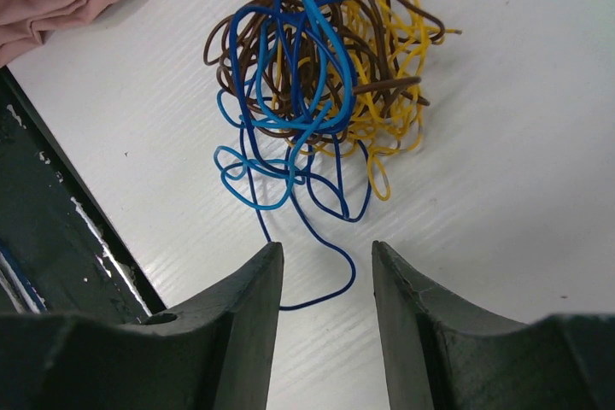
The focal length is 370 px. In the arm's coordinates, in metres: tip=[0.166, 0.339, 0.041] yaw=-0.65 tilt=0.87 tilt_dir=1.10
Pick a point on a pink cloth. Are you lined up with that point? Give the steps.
Pink cloth: pixel (10, 23)
Going straight down, the gripper lands at: (340, 238)
Gap right in the image ≈ -0.184 m
Gap up in the image ≈ 0.118 m
Image right, in the arm's axes = (cos(yaw), sin(yaw)) = (cos(-0.65), sin(-0.65)) = (0.796, -0.605)
Image up, in the arm's axes = (-sin(yaw), cos(yaw)) = (0.605, 0.796)
Move = gap right × image right + gap up × image up = -0.184 × (0.796, -0.605) + 0.118 × (0.605, 0.796) = (-0.075, 0.205) m
New position = tip + move = (0.166, 0.339) + (-0.075, 0.205) = (0.091, 0.544) m
Length of the move = √((-0.075)² + 0.205²) = 0.218 m
Lined up (within 0.02 m)? 0.218 ≥ 0.02, so no
